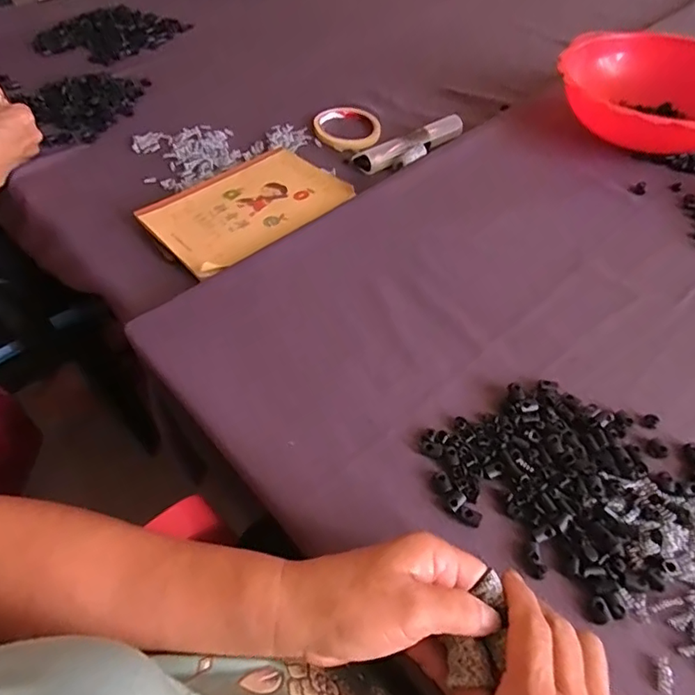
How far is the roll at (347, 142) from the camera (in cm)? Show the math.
Edge pixels: (313, 129), (381, 129)
True span ≈ 9.4 cm
Span in the image = 381 − 313 = 68 px
Focal length ≈ 520 px
Distance from the camera = focal length × true span / span in the image = 520 × 9.4 / 68 = 71.9 cm
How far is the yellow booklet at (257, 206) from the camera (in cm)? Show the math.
Edge pixels: (134, 214), (355, 193)
True span ≈ 25.2 cm
Span in the image = √((355 − 134)² + (214 − 193)²) = 222 px
Distance from the camera = focal length × true span / span in the image = 520 × 25.2 / 222 = 59.0 cm
